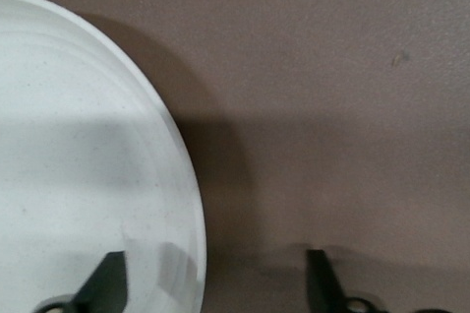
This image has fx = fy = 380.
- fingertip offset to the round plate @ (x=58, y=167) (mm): 73 to the left, 39 up and 15 forward
